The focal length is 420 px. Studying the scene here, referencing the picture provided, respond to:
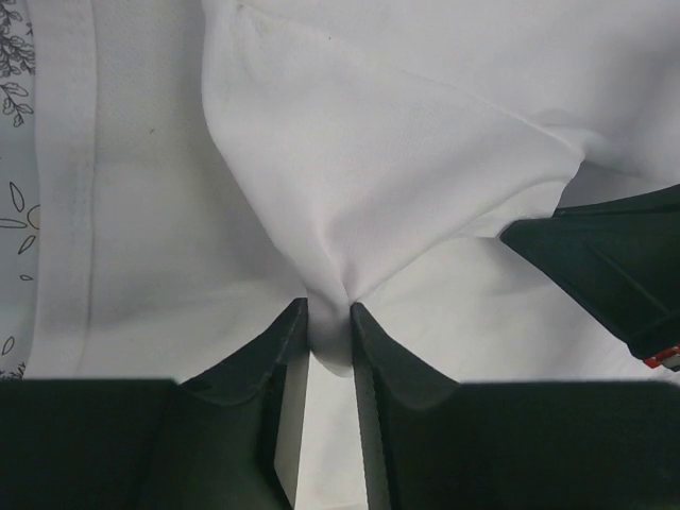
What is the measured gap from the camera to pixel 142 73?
11.8cm

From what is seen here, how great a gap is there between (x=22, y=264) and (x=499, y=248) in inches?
8.56

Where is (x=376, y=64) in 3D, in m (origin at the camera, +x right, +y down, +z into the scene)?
(0.016, -0.069, 0.147)

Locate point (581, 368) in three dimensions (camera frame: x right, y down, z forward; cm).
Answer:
(21.5, 9.4, 35.4)

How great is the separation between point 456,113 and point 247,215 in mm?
94

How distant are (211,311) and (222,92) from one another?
8.4 centimetres

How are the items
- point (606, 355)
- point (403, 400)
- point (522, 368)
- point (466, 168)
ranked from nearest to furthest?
1. point (403, 400)
2. point (466, 168)
3. point (522, 368)
4. point (606, 355)

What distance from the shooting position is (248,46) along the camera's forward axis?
0.12 metres

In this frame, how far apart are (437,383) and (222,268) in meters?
0.10

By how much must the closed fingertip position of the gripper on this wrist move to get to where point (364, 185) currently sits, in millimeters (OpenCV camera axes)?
(14, -47, 15)

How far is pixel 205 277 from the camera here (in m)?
0.16

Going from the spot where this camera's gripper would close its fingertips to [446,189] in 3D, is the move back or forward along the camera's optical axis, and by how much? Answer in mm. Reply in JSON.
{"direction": "forward", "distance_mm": 26}

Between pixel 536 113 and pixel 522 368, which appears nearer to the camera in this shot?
pixel 536 113

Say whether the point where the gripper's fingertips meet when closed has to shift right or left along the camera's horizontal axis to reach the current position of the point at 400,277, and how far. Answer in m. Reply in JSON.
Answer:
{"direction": "right", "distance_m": 0.035}

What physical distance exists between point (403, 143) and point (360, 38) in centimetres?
4.2

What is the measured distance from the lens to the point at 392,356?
0.09 metres

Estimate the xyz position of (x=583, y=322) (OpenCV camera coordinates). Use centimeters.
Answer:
(20.0, 5.1, 32.8)

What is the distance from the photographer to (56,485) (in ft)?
0.09

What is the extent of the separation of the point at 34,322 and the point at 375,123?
0.14 metres

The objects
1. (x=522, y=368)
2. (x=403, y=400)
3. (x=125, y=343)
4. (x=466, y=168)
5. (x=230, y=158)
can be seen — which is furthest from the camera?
(x=522, y=368)

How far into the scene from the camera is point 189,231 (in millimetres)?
147

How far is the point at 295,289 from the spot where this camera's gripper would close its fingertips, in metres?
0.04

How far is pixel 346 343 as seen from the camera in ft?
0.50

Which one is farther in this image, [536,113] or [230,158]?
[536,113]

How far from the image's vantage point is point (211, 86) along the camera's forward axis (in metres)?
0.12

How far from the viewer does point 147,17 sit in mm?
112

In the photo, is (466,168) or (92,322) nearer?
(92,322)
